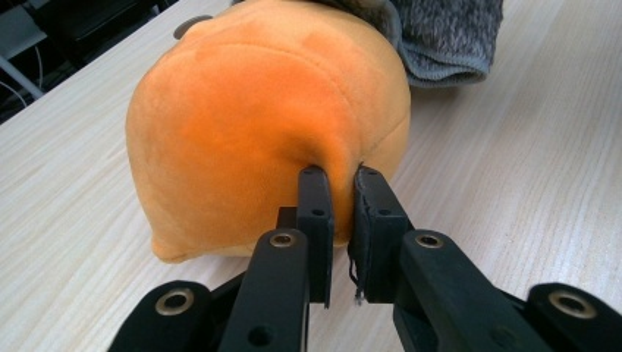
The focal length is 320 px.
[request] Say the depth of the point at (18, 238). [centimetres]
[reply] roughly 22.2 cm
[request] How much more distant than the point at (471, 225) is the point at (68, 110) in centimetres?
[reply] roughly 15.0 cm
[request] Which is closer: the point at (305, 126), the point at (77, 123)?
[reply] the point at (305, 126)
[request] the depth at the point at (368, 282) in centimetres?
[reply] roughly 8.2 cm
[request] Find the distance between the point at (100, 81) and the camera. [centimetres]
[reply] roughly 33.3 cm
